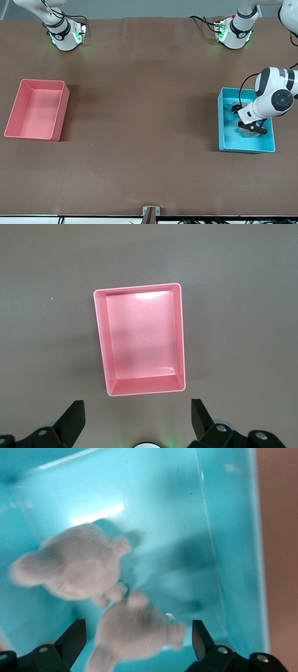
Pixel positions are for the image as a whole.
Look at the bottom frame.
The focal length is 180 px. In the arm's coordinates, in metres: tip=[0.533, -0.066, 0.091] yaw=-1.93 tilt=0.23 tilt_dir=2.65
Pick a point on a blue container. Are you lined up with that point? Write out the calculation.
Blue container: at (186, 518)
Going straight down, the gripper lands at: (140, 619)
Gap right in the picture ≈ 0.053 m
Gap up in the picture ≈ 0.092 m
Picture right, in the arm's axes = (cos(yaw), sin(yaw)) = (cos(-1.93), sin(-1.93)) = (-0.352, -0.936)
Picture up, in the arm's axes = (-sin(yaw), cos(yaw)) = (0.936, -0.352)
Move = gap right * picture right + gap up * picture up = 0.053 * (-0.352, -0.936) + 0.092 * (0.936, -0.352) = (0.067, -0.082) m
Goal = tip + move = (0.533, -0.066) + (0.067, -0.082) = (0.600, -0.148) m
Length of the move = sqrt(0.067^2 + (-0.082)^2) = 0.106 m
Lined up (within 0.02 m)? 0.106 >= 0.02, so no
